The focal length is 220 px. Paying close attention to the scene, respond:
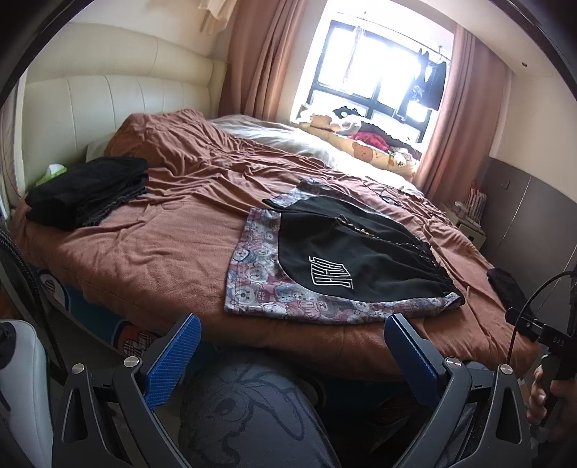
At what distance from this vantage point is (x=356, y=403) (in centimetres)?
35.4

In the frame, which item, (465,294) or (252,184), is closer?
(465,294)

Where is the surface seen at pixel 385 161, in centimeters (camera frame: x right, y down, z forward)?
(83.4, -76.2, 170.1)

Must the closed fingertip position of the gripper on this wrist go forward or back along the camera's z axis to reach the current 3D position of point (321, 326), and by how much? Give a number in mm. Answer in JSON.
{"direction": "forward", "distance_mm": 144}

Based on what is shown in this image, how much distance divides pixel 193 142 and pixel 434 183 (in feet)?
6.068

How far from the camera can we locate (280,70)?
1315mm

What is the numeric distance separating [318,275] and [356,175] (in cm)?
102.1

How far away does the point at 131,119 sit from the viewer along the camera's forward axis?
535mm

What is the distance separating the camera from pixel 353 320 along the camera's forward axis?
288 mm

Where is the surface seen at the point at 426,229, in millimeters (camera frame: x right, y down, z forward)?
(539, -78, 751)

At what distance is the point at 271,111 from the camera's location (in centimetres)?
153.5

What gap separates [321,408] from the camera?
0.361 metres

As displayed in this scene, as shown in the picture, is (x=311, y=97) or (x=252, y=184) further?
(x=311, y=97)

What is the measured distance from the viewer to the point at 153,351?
0.079 meters

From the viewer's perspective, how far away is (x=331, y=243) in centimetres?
45.8

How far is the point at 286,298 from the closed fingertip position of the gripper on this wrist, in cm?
17.0

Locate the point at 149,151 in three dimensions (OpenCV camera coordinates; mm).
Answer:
(-444, -311, 552)

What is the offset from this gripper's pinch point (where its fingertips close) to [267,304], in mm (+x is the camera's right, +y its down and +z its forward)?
(-28, 37, 147)

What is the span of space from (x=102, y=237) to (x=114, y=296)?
0.131 meters

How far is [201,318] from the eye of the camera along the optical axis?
0.248 meters

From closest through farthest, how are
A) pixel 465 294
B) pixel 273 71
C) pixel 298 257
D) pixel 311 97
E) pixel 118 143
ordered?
1. pixel 298 257
2. pixel 465 294
3. pixel 118 143
4. pixel 273 71
5. pixel 311 97

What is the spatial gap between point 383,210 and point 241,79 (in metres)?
1.530

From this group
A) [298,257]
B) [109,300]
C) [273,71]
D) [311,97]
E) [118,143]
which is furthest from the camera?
[311,97]

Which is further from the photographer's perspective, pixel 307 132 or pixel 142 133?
pixel 307 132

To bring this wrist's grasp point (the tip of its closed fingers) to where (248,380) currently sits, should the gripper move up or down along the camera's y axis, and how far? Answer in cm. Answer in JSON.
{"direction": "down", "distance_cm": 12.1}

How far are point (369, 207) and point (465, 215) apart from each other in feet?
4.632

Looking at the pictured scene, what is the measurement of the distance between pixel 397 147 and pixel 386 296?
1.923 m
